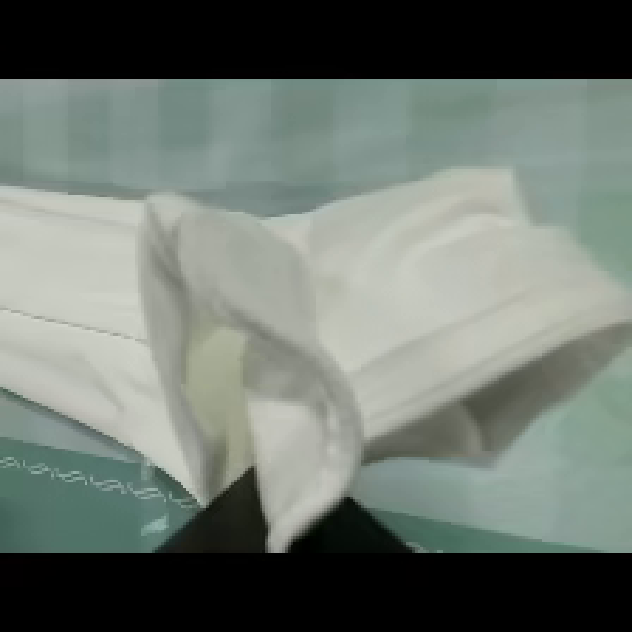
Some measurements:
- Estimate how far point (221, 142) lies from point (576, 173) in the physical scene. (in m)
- Approx. 0.19 m.
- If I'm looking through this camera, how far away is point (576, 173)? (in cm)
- Approx. 28 cm.
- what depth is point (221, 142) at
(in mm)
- Approx. 377 mm.
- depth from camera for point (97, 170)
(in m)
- Approx. 0.43 m.
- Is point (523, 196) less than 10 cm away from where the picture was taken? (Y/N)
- N.
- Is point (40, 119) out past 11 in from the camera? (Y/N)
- Y.
